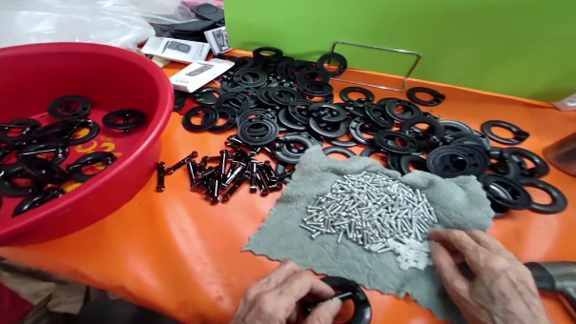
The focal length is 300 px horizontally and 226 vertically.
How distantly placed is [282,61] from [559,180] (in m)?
0.462

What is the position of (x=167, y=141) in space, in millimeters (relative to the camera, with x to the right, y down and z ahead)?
(-177, -40, 424)

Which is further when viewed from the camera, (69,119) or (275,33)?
(275,33)

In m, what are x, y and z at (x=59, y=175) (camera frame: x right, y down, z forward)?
(-0.291, 0.022, 0.366)

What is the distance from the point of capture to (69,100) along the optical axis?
16.73 inches

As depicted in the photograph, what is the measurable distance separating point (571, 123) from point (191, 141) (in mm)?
609

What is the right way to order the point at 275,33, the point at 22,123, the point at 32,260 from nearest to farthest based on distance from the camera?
the point at 32,260 → the point at 22,123 → the point at 275,33

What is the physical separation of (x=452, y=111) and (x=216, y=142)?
0.383 m

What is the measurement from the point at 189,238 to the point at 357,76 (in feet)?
1.434

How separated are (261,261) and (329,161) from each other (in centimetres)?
16.3

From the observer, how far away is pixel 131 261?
1.077 feet

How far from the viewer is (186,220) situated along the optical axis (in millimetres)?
358

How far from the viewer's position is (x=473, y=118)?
496 millimetres

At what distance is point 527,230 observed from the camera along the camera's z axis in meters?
0.396

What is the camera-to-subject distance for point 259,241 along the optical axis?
0.351 metres

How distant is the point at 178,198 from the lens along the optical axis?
1.220ft

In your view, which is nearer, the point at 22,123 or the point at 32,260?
the point at 32,260

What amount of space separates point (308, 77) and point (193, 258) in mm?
410

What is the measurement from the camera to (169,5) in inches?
21.70

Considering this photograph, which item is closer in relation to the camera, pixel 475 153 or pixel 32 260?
pixel 32 260

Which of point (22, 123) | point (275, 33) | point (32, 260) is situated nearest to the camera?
point (32, 260)

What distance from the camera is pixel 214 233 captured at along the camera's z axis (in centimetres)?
35.4

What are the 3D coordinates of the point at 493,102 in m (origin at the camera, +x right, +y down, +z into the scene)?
(0.350, -0.139, 0.526)
